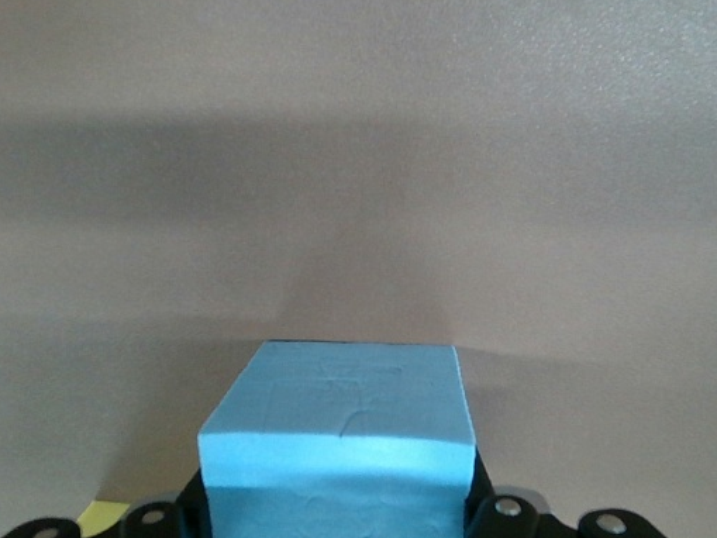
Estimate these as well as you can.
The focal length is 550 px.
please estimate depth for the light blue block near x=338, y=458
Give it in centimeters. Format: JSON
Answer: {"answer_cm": 11.5}
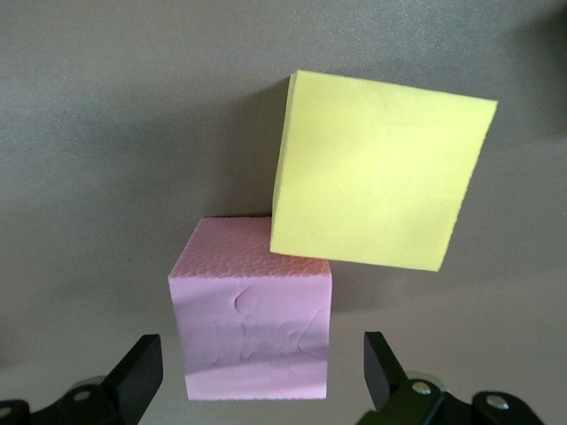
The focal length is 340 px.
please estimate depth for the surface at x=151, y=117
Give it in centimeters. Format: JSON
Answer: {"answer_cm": 16.1}
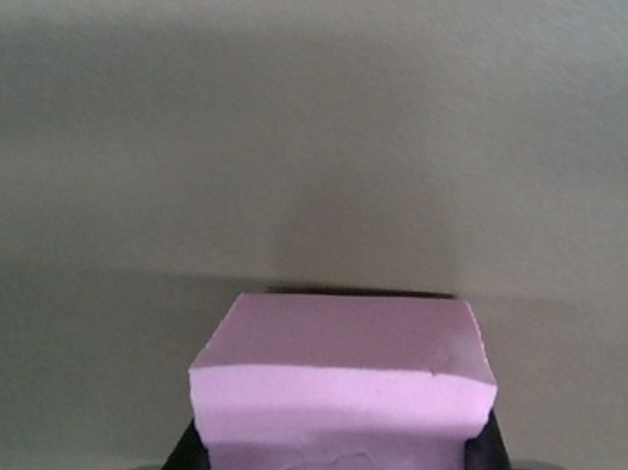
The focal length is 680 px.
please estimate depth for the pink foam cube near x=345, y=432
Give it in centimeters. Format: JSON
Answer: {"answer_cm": 12.8}
